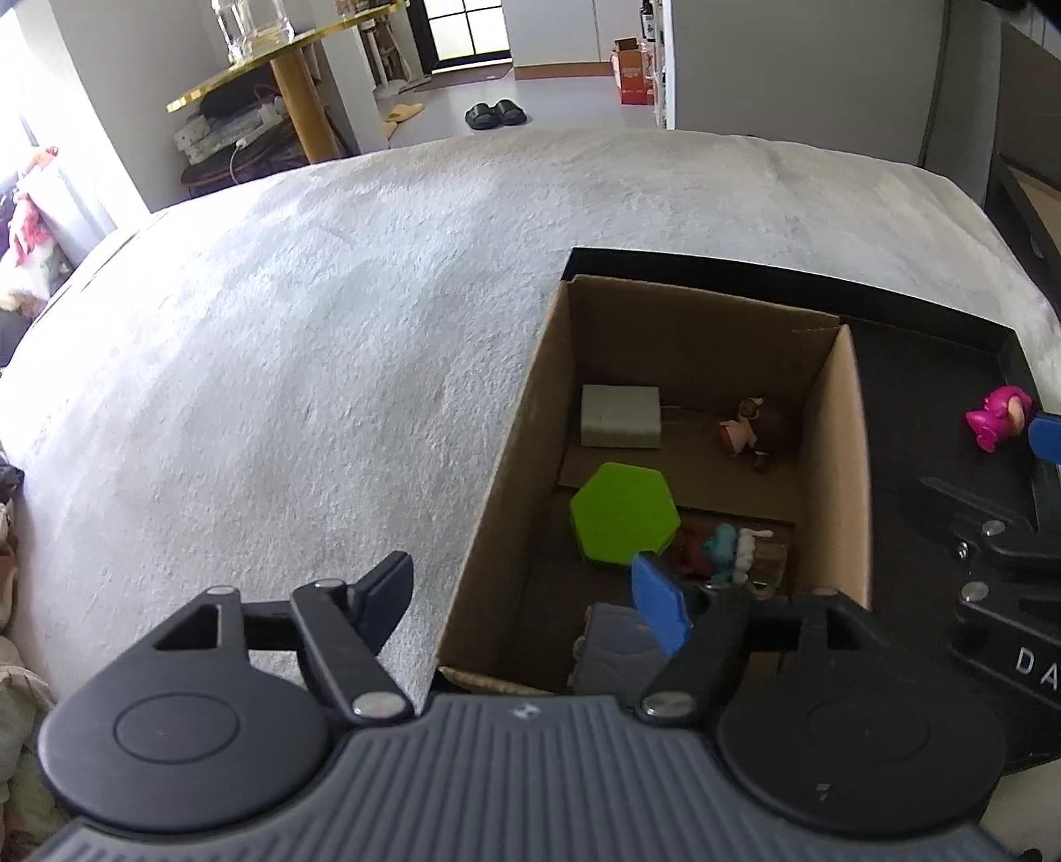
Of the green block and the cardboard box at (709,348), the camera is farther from the cardboard box.
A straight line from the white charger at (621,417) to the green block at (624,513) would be 0.07 m long.
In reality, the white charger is 0.04 m wide.
